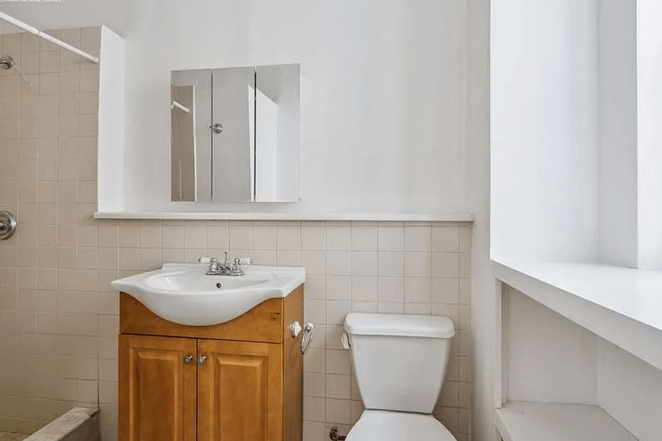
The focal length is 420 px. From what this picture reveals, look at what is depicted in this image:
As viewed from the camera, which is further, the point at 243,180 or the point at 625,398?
the point at 243,180

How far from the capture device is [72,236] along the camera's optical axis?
80.3 inches

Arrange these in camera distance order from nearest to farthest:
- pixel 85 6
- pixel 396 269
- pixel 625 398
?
pixel 625 398
pixel 396 269
pixel 85 6

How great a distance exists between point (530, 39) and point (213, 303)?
1348mm

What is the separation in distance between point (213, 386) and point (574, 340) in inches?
48.2

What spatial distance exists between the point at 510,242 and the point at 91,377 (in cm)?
196

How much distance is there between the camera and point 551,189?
4.26ft

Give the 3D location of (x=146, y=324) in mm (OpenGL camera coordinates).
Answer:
(-693, -392, -1613)

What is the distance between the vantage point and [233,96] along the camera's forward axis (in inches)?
75.6

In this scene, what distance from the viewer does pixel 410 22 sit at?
1.81 metres

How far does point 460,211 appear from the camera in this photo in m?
1.78

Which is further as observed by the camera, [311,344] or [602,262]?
[311,344]

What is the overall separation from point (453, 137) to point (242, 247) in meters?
1.05

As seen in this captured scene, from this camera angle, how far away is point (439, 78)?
1795 millimetres

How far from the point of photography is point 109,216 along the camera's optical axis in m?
1.97

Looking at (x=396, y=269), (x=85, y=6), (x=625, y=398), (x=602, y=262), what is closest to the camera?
(x=625, y=398)

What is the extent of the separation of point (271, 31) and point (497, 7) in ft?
3.39

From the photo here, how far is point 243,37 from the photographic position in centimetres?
197

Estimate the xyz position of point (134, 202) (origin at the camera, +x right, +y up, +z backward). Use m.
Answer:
(-0.95, 0.09, -2.07)

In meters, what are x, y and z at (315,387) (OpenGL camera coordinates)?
(-0.07, -0.73, -1.85)

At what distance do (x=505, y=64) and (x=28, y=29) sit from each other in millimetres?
1805

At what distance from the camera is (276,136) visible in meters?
1.90

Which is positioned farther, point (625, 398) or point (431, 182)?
point (431, 182)
